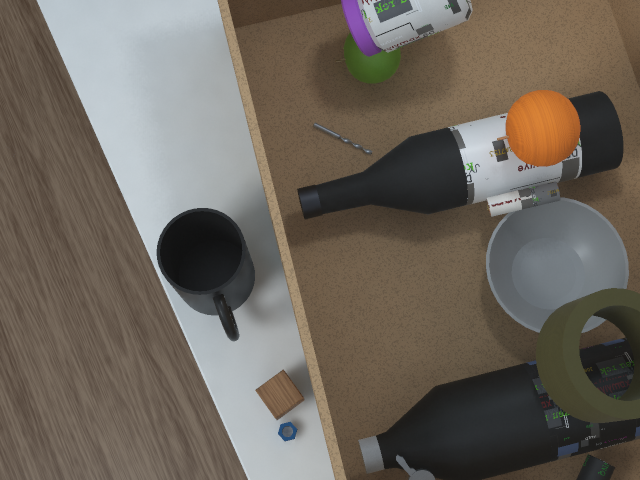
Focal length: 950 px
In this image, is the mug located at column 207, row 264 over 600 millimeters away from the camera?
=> Yes
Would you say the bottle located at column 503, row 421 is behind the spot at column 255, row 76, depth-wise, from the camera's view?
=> No
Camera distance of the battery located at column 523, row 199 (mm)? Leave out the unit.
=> 875
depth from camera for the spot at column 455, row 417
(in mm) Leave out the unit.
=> 803
